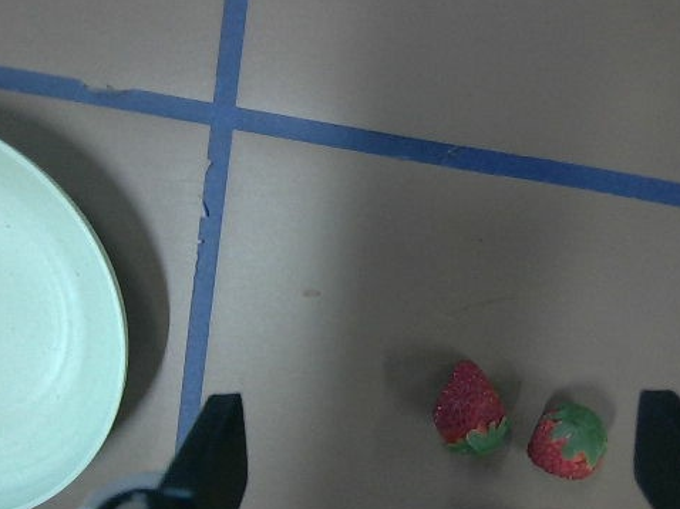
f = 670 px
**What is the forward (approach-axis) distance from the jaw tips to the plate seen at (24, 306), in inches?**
5.6 inches

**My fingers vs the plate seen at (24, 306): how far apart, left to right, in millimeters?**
left 183 millimeters

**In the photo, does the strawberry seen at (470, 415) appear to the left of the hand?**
nope

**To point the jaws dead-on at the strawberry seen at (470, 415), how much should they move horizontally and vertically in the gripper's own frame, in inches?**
right 0.7 inches, down 2.1 inches

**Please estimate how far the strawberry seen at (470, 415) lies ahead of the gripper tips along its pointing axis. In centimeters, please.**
11.2 centimeters

